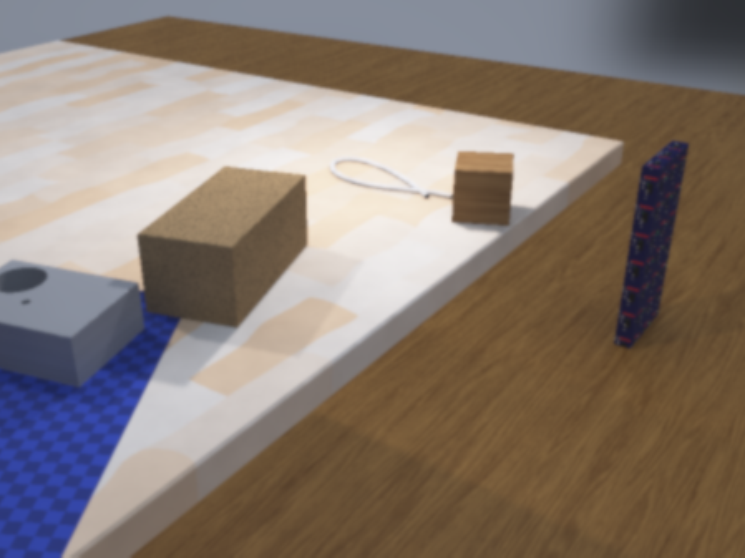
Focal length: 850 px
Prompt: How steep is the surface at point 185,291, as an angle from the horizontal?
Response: around 90 degrees

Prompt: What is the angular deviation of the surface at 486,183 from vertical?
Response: around 0 degrees

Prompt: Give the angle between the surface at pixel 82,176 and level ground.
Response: around 0 degrees

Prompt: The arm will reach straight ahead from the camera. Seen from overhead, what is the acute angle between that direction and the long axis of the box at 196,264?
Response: around 16 degrees

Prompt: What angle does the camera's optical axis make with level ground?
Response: around 28 degrees

